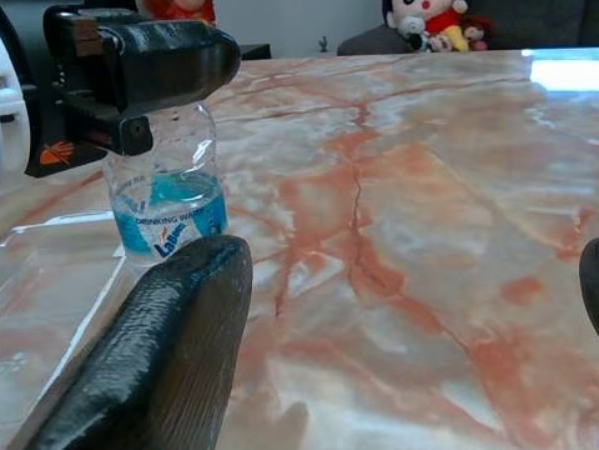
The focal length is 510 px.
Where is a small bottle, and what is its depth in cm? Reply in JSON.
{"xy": [167, 183], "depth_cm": 22.3}
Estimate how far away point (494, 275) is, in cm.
27.3
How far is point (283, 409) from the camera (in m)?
0.21
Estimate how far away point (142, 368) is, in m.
0.06
